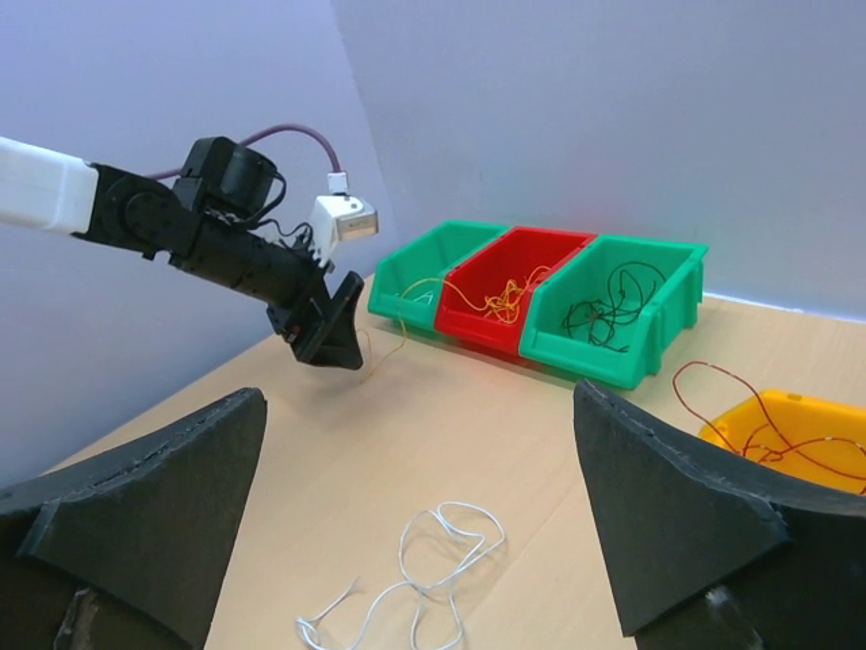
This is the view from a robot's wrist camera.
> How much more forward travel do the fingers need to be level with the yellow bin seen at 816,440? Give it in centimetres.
Roughly 7.8 cm.
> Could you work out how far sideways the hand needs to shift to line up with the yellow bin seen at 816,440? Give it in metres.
About 0.247 m right, I think.
